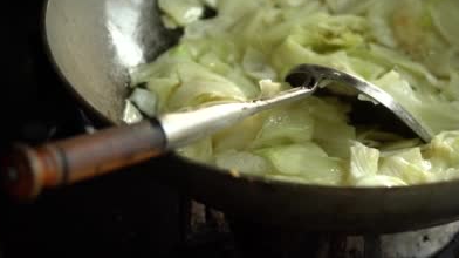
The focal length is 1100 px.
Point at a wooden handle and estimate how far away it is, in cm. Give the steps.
Location: (79, 157)
Endpoints: (2, 177), (164, 135)
Apparent span = sqrt((164 - 2)^2 + (177 - 135)^2) = 167 px
Physical span ≈ 7.9 cm
Distance from the camera = focal length * physical span / apparent span = 1100 * 7.9 / 167 = 52.0 cm
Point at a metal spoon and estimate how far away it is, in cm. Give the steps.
Location: (171, 135)
Endpoints: (6, 174), (375, 86)
Apparent span = sqrt((375 - 6)^2 + (174 - 86)^2) = 379 px
Physical span ≈ 18.5 cm
Distance from the camera = focal length * physical span / apparent span = 1100 * 18.5 / 379 = 53.7 cm
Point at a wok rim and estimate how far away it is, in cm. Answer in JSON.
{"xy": [392, 190], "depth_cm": 56.0}
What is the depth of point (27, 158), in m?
0.504
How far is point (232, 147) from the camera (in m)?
0.685
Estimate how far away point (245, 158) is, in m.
0.666
